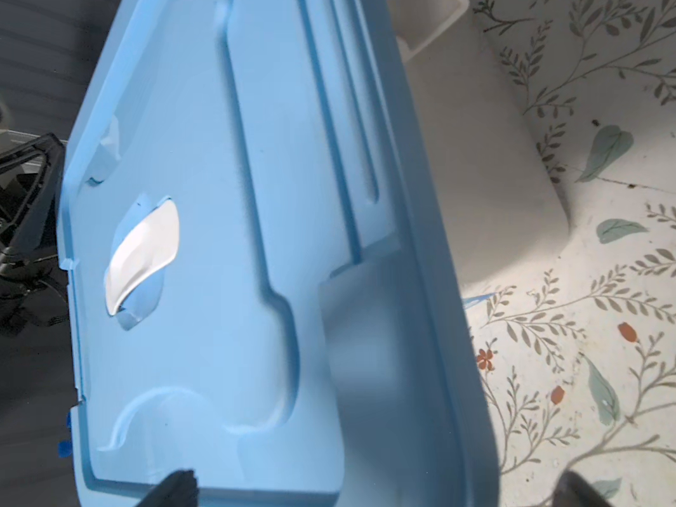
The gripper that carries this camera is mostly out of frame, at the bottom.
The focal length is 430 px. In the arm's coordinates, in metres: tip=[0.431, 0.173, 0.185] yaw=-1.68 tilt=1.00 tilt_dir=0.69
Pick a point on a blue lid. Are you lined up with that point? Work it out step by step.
Blue lid: pixel (275, 367)
Where the gripper would land if it went straight down: (370, 494)
Offset right in the picture ~ -0.029 m
Offset up in the picture ~ 0.024 m
Picture right, in the arm's axes = (cos(yaw), sin(yaw)) = (cos(-1.68), sin(-1.68)) = (-0.109, -0.994)
Picture up, in the arm's axes = (-sin(yaw), cos(yaw)) = (0.994, -0.109)
Move = offset right * picture right + offset up * picture up = -0.029 * (-0.109, -0.994) + 0.024 * (0.994, -0.109) = (0.027, 0.026) m
New position = tip + move = (0.431, 0.173) + (0.027, 0.026) = (0.458, 0.199) m
Length of the move = sqrt(0.027**2 + 0.026**2) = 0.037 m
Lined up (within 0.02 m)? 0.037 >= 0.02, so no
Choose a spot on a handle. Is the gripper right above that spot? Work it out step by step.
Handle: pixel (148, 248)
Where the gripper would land if it went straight down: (370, 494)
Offset right in the picture ~ -0.124 m
Offset up in the picture ~ 0.066 m
Picture right, in the arm's axes = (cos(yaw), sin(yaw)) = (cos(-1.68), sin(-1.68)) = (-0.109, -0.994)
Picture up, in the arm's axes = (-sin(yaw), cos(yaw)) = (0.994, -0.109)
Move = offset right * picture right + offset up * picture up = -0.124 * (-0.109, -0.994) + 0.066 * (0.994, -0.109) = (0.079, 0.116) m
New position = tip + move = (0.431, 0.173) + (0.079, 0.116) = (0.510, 0.289) m
Length of the move = sqrt(0.079**2 + 0.116**2) = 0.140 m
Lined up (within 0.02 m)? 0.140 >= 0.02, so no
